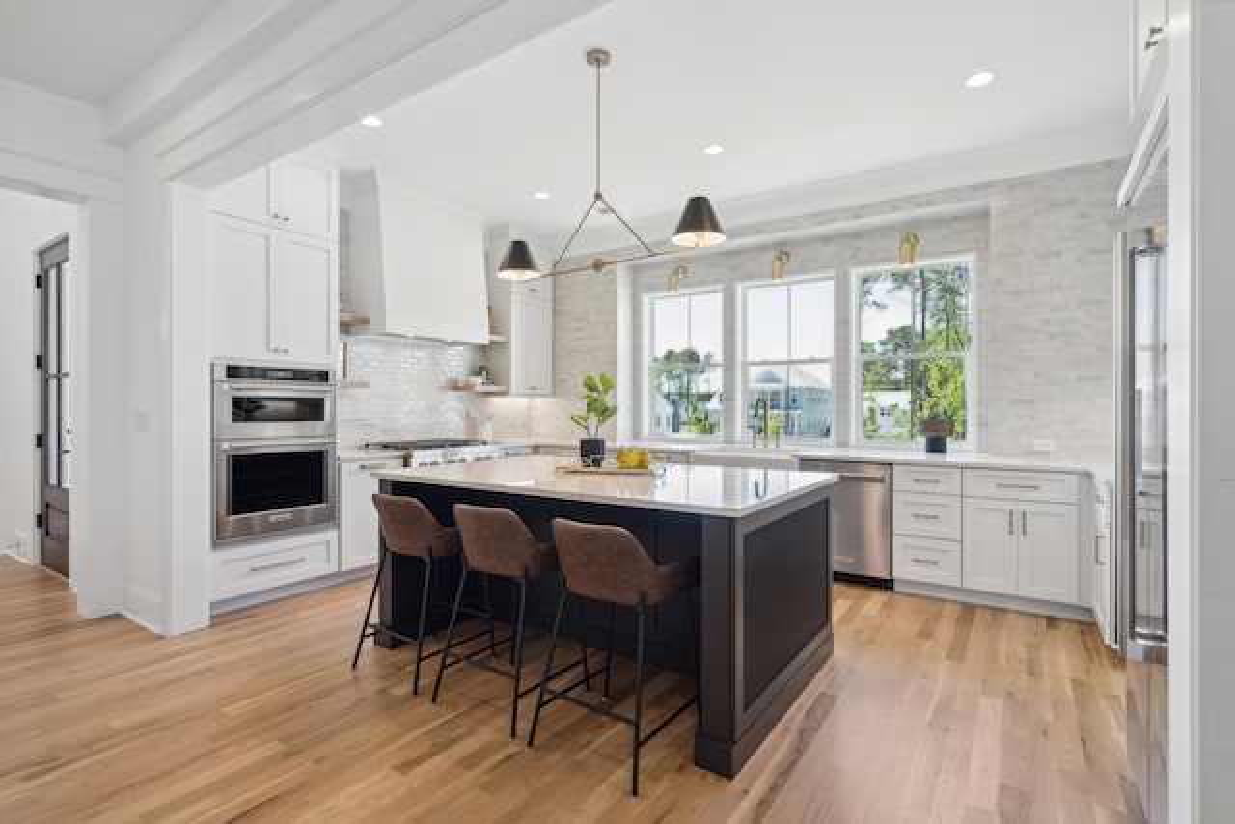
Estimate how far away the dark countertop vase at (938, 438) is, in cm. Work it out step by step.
Edges: (936, 416), (936, 455)
Real size ≈ 28.9 cm
Apparent size = 455 - 416 = 39 px
Focal length ≈ 620 px
Distance from the camera = focal length × real size / apparent size = 620 × 28.9 / 39 = 459.4 cm
